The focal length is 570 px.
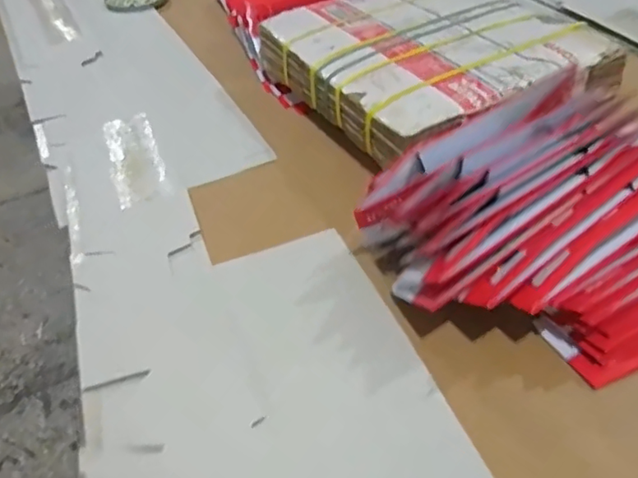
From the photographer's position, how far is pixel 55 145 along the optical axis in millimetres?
1069

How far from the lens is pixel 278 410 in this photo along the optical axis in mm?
606

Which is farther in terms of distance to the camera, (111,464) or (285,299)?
(285,299)

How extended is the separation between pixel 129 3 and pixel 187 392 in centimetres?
131.0

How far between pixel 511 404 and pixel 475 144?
0.32m

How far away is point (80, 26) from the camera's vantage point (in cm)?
149.0

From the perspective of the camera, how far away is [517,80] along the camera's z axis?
884mm

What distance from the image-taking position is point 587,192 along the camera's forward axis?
678 millimetres

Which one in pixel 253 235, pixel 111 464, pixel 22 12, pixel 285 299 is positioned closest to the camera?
pixel 111 464

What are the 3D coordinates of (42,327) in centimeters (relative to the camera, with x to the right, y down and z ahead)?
(-85.1, 27.4, 172.9)

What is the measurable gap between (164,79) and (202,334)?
702 millimetres

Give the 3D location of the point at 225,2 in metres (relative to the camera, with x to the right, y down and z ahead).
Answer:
(-0.244, -0.614, 1.526)

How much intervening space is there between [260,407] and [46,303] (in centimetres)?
144.7

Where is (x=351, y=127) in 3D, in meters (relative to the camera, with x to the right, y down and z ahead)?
(0.052, -0.180, 0.935)

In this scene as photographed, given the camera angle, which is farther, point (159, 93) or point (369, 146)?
point (159, 93)

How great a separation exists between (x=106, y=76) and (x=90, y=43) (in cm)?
21.6

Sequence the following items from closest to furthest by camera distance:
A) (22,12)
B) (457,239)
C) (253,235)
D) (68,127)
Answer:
(457,239), (253,235), (68,127), (22,12)

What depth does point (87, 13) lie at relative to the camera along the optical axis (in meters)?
1.57

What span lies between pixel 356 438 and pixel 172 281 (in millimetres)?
346

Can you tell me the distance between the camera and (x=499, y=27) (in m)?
1.03

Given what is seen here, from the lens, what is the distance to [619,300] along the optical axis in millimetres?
625

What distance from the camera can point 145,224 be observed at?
880mm

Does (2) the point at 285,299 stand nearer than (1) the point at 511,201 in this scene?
No
